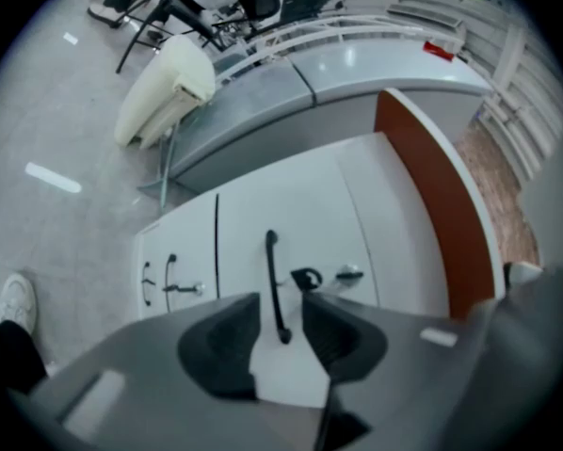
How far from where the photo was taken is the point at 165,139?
1.675 feet

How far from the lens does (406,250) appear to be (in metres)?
0.110

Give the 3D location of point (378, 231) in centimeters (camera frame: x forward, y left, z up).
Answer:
(12.3, -9.5, -0.6)

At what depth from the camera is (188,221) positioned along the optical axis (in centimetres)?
22.3

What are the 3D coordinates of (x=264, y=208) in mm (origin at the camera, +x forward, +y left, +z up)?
(174, 22, 21)

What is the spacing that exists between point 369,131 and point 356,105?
136 mm

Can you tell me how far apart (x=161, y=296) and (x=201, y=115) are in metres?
0.735

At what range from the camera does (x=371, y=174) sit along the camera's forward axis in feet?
0.456

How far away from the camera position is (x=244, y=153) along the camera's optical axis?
474 millimetres

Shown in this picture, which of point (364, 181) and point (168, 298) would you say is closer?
point (364, 181)

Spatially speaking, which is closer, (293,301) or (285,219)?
(293,301)

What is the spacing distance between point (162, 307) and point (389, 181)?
410 mm

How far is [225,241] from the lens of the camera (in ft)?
0.598

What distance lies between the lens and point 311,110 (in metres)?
0.346

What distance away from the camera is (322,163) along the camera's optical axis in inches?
6.34

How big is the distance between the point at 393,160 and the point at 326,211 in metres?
0.105

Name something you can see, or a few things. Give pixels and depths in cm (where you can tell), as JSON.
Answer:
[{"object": "slim black handle", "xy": [272, 274]}, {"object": "lock", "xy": [350, 276], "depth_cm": 11.8}, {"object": "black key tag", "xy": [306, 280]}]
